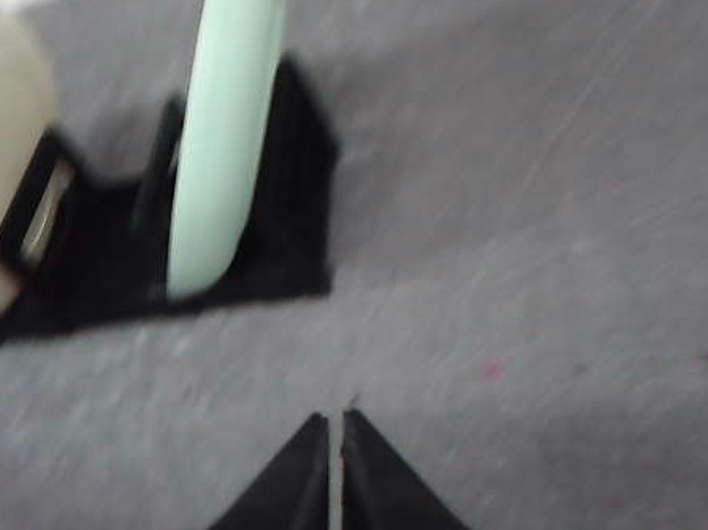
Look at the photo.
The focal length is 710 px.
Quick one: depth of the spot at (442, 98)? 17.7 inches
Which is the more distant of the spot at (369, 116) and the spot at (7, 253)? the spot at (369, 116)
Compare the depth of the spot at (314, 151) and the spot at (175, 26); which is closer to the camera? the spot at (314, 151)
